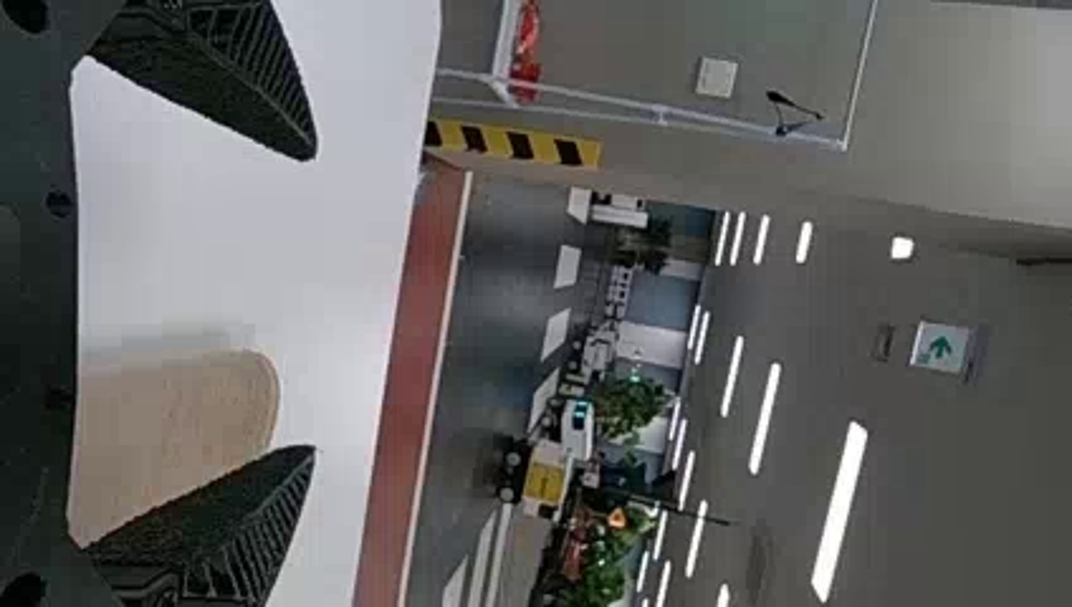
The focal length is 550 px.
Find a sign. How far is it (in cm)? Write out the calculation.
Location: (939, 350)
Endpoints: (937, 371), (945, 323)
Size in the image = √((945 − 937)² + (371 − 323)²) = 49 px
True size ≈ 23.5 cm
Depth = focal length × true size / size in the image = 550 × 23.5 / 49 = 263.8 cm
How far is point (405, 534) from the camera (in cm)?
329.6
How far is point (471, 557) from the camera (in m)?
5.034
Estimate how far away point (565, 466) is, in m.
5.470
